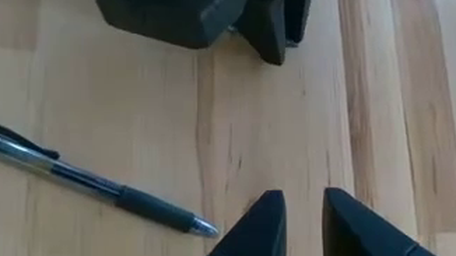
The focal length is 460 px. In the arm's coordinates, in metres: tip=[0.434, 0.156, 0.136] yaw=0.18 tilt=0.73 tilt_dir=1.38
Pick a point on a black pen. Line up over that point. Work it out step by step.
Black pen: at (67, 174)
Going straight down, the gripper lands at: (192, 241)
Gap right in the picture ≈ -0.063 m
Gap up in the picture ≈ 0.030 m
Picture right, in the arm's axes = (cos(yaw), sin(yaw)) = (cos(0.18), sin(0.18)) = (0.984, 0.179)
Picture up, in the arm's axes = (-sin(yaw), cos(yaw)) = (-0.179, 0.984)
Move = gap right × picture right + gap up × picture up = -0.063 × (0.984, 0.179) + 0.030 × (-0.179, 0.984) = (-0.067, 0.018) m
Target = tip + move = (0.434, 0.156) + (-0.067, 0.018) = (0.367, 0.174) m
Distance to move = √((-0.067)² + 0.018²) = 0.069 m
Already lined up (within 0.02 m)? 0.069 ≥ 0.02, so no
